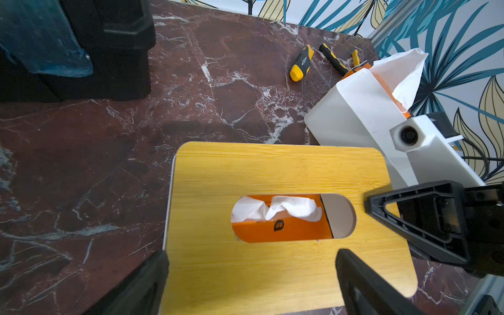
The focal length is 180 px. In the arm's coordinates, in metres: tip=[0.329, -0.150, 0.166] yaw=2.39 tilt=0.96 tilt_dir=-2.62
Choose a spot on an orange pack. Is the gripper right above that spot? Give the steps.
Orange pack: pixel (286, 231)
Spot straight below the gripper: (230, 253)
Offset right in the image ≈ 0.063 m
Offset up in the image ≈ 0.016 m
Image right, in the arm's axes = (cos(yaw), sin(yaw)) = (cos(2.39), sin(2.39)) = (-0.731, 0.683)
Image up, in the arm's axes = (-sin(yaw), cos(yaw)) = (-0.683, -0.731)
Move = offset right × image right + offset up × image up = 0.063 × (-0.731, 0.683) + 0.016 × (-0.683, -0.731) = (-0.057, 0.031) m
Target = tip + move = (0.329, -0.150) + (-0.057, 0.031) = (0.272, -0.119) m
Distance to move = √((-0.057)² + 0.031²) = 0.065 m
Lined up (within 0.02 m)? 0.065 ≥ 0.02, so no
